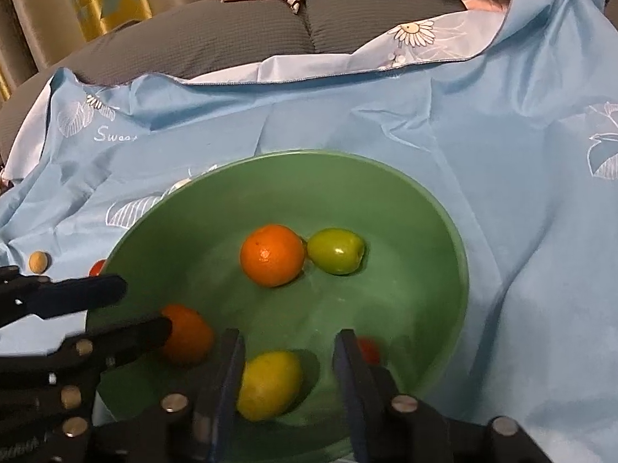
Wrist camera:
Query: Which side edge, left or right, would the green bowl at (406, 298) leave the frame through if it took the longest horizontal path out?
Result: left
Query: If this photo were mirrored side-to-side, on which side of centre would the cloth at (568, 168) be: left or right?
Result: left
